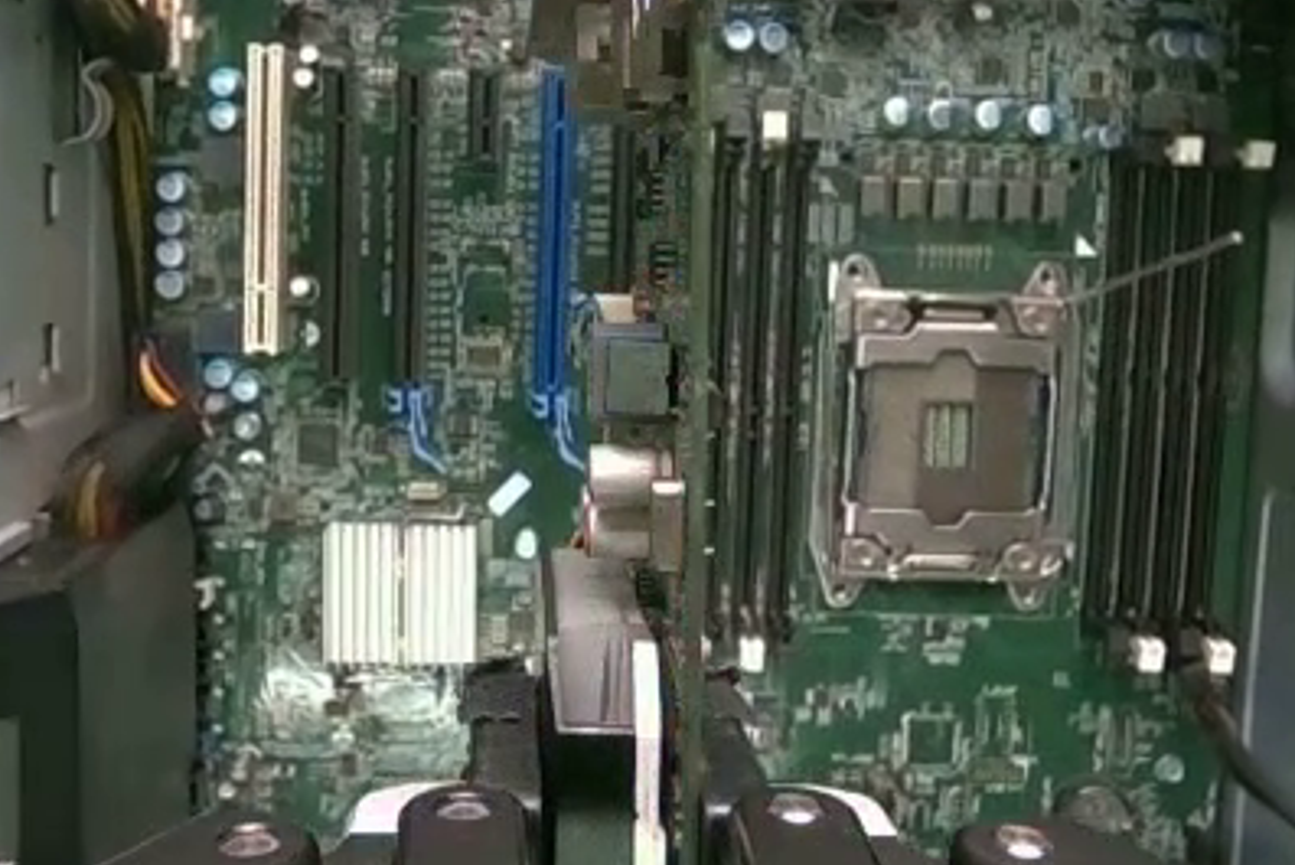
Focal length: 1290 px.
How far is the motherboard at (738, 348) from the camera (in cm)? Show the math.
True span ≈ 31.4 cm
Opposite edges: (168, 333), (1250, 362)
Span in the image = √((1250 - 168)² + (362 - 333)²) = 1082 px
Distance = focal length × true span / span in the image = 1290 × 31.4 / 1082 = 37.4 cm
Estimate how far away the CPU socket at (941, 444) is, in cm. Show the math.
True span ≈ 8.3 cm
Opposite edges: (941, 295), (941, 579)
Span in the image = 579 - 295 = 284 px
Distance = focal length × true span / span in the image = 1290 × 8.3 / 284 = 37.7 cm
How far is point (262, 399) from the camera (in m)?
0.370
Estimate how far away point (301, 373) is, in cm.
37.0
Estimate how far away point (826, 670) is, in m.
0.379
